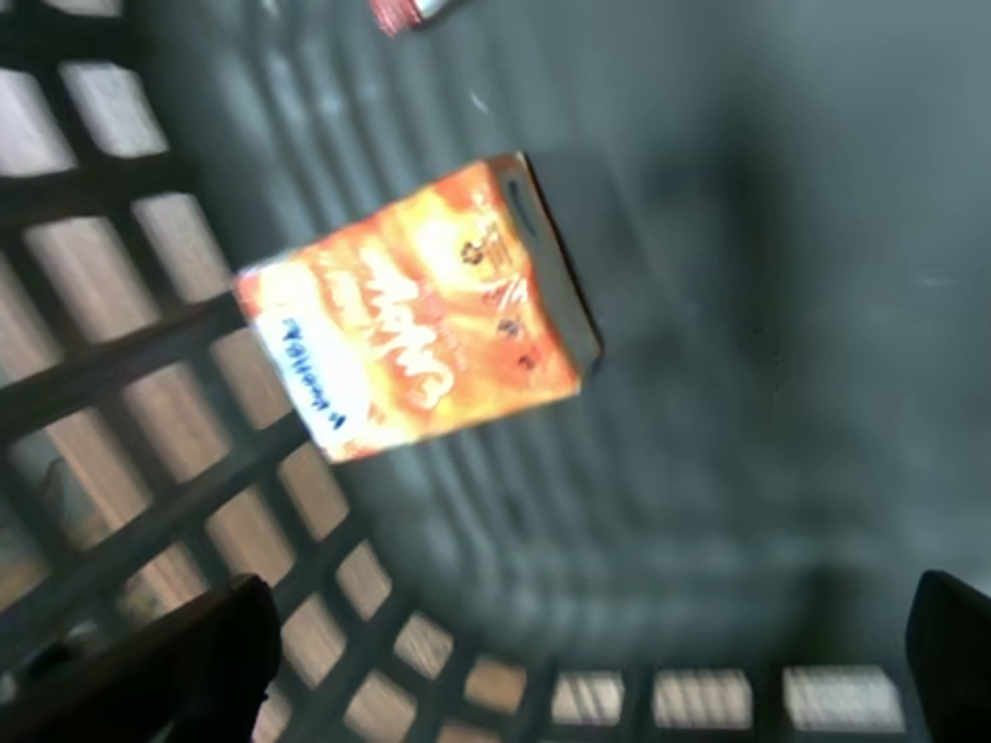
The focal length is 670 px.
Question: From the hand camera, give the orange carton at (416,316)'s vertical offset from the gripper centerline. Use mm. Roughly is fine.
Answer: Up 18 millimetres.

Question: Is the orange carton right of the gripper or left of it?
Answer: Left.

